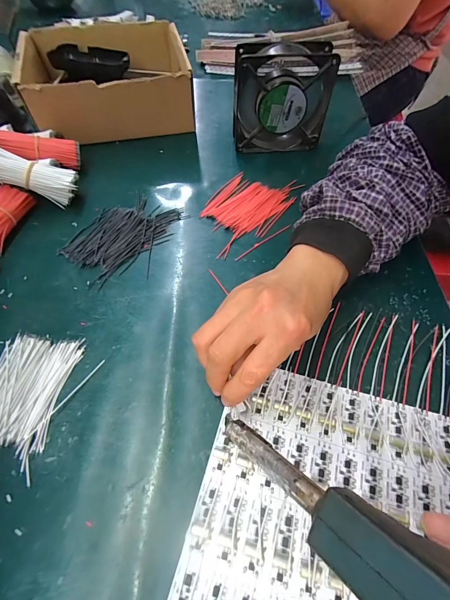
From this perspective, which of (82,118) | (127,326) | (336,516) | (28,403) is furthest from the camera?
(82,118)

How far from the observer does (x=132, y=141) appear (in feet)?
1.50

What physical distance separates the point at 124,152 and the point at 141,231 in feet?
0.57

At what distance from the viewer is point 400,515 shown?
214mm

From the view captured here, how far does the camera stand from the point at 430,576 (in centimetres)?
10.6

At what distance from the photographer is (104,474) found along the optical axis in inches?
9.01

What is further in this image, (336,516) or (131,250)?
(131,250)

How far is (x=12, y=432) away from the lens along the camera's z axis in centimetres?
23.9

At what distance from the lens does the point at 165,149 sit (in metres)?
0.45

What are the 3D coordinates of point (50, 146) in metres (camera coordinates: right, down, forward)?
(-0.218, -0.193, 0.383)

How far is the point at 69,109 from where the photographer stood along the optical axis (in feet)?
1.31

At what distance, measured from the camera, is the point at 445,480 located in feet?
0.74

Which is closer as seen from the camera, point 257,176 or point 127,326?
point 127,326

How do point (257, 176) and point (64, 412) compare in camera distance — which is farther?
point (257, 176)

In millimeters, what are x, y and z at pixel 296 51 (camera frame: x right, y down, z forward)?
(83, -290, 350)

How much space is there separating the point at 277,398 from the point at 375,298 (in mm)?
147

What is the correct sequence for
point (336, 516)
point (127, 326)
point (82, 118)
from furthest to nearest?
point (82, 118)
point (127, 326)
point (336, 516)

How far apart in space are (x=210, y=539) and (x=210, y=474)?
37 millimetres

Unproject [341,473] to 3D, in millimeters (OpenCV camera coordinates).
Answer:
(85, 127, 228)

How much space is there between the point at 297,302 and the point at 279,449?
0.11 m

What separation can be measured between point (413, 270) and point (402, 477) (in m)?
0.20

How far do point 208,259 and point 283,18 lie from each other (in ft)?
2.87

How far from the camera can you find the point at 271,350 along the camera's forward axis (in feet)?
0.68
